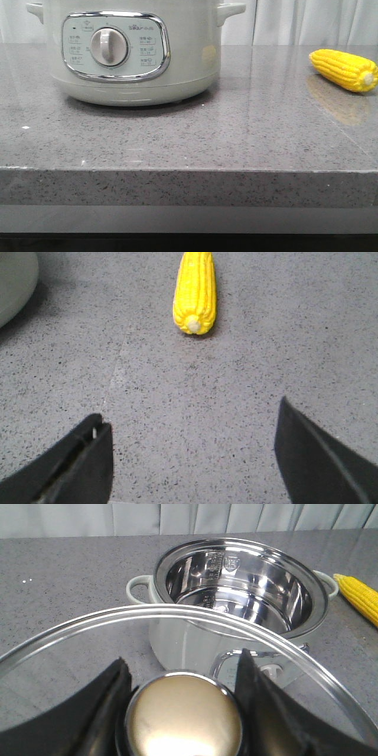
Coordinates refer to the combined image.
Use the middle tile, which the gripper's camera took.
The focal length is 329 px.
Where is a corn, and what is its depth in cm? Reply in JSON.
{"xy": [195, 288], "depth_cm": 37.3}
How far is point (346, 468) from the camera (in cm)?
7.5
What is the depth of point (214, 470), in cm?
27.8
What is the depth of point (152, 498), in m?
0.26
